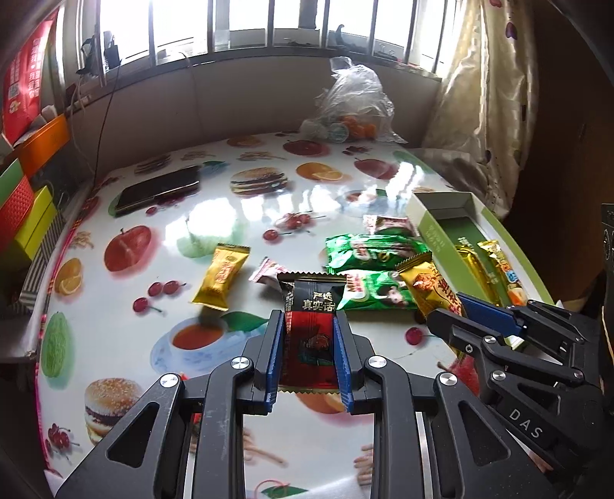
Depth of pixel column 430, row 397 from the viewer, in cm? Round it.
Close to 6 cm.
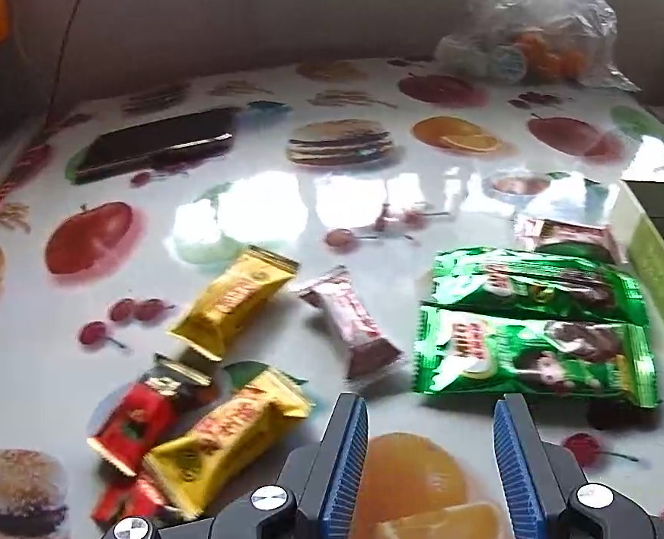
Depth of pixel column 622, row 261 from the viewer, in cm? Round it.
Close to 26 cm.
